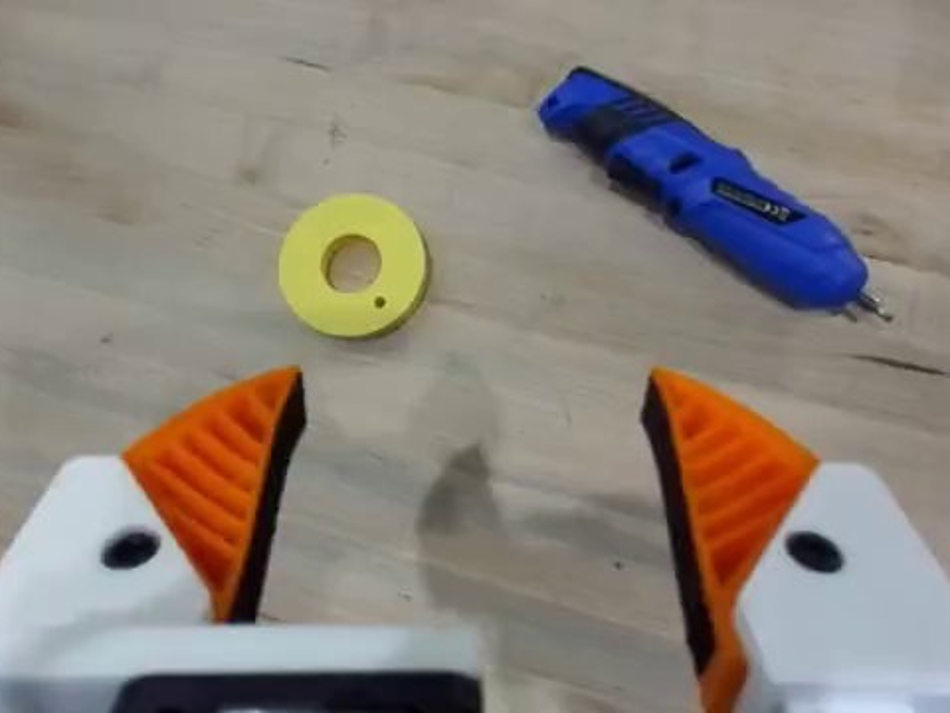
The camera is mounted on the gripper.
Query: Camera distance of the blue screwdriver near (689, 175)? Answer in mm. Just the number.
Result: 402
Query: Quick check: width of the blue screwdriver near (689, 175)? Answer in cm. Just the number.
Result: 5.0
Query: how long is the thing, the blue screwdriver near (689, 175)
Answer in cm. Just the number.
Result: 22.1
